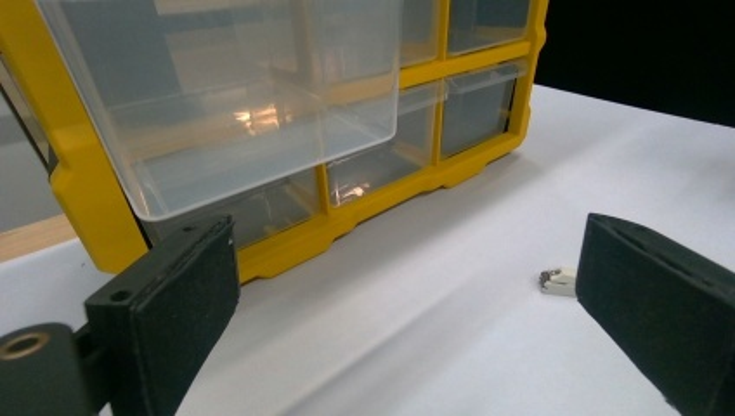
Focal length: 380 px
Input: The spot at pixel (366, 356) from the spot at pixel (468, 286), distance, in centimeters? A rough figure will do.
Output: Around 9cm.
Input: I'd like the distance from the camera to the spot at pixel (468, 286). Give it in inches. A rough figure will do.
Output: It's about 10in away.
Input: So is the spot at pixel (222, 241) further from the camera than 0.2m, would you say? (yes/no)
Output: No.
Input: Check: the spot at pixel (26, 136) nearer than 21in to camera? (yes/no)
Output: No.
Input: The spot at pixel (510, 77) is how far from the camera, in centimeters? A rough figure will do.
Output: It's about 36cm away.
